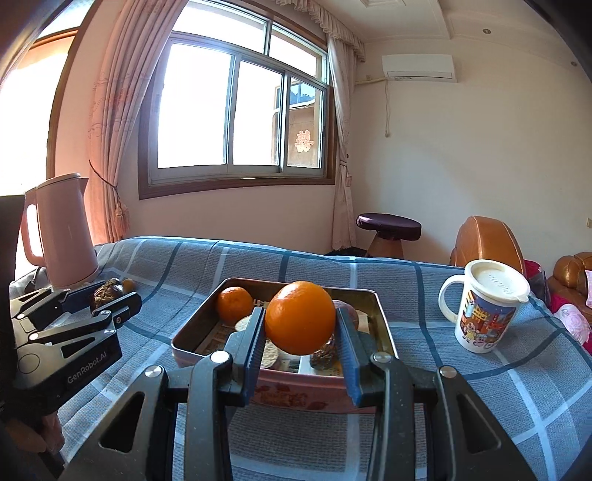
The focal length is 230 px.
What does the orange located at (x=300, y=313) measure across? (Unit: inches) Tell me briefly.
Looks like 1.4 in.
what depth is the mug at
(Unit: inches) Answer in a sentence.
Its depth is about 8.5 in.
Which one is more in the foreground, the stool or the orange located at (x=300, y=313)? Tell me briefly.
Should be the orange.
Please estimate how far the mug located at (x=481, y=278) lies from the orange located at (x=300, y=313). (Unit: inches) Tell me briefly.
Estimated: 10.1 in.
